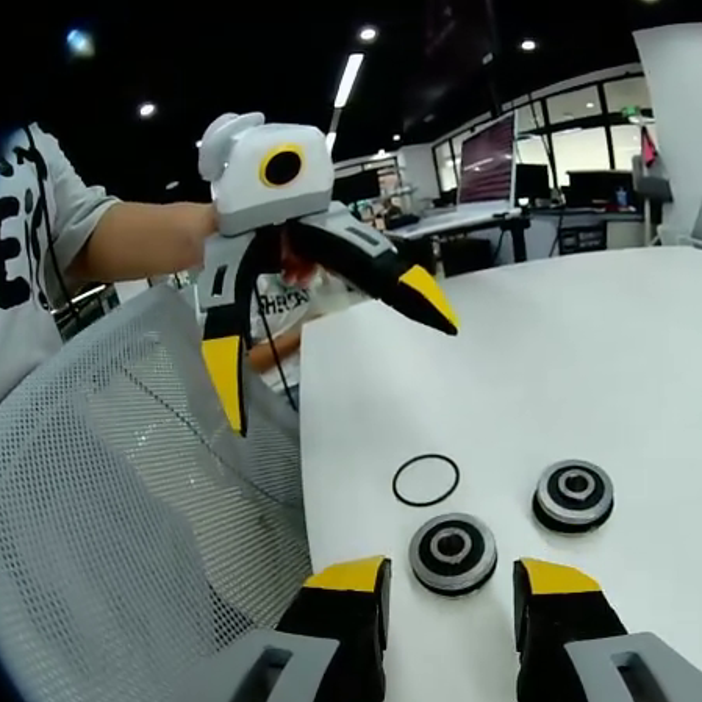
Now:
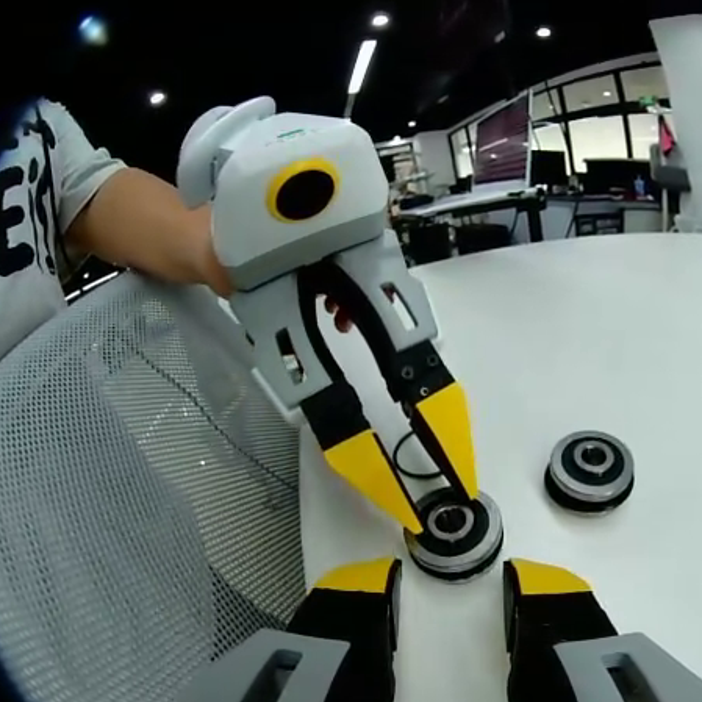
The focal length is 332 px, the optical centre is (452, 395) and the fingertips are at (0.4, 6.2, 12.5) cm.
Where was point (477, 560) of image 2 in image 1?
[474, 579]
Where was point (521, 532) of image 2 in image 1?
[512, 551]
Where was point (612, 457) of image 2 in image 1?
[593, 484]
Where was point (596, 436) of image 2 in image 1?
[579, 465]
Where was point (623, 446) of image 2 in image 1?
[603, 474]
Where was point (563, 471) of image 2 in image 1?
[549, 497]
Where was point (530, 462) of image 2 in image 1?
[519, 488]
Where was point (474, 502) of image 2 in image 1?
[471, 528]
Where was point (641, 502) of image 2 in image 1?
[621, 522]
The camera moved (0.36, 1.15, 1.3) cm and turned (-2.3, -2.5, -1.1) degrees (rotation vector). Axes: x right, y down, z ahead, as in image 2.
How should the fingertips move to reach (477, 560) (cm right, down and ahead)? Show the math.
Same point in image 1: (474, 579)
Lens distortion: too large to triangulate
Estimated depth ≈ 11.8 cm
Right of the camera ≈ 1.0 cm
Down from the camera ≈ 6.5 cm
From the fingertips = (right, down, depth) - fingertips = (1.0, 6.5, 11.8) - (0.4, 6.2, 12.5) = (0.6, 0.3, -0.7) cm
Is that point where the fingertips would close? yes
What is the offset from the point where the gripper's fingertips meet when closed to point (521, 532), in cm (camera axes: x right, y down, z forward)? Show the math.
Same point in image 1: (512, 551)
Lens distortion: too large to triangulate
Estimated depth ≈ 14.1 cm
Right of the camera ≈ 3.2 cm
Down from the camera ≈ 6.3 cm
From the fingertips = (right, down, depth) - fingertips = (3.2, 6.3, 14.1) - (0.4, 6.2, 12.5) = (2.8, 0.1, 1.6) cm
Is that point where the fingertips would close? no
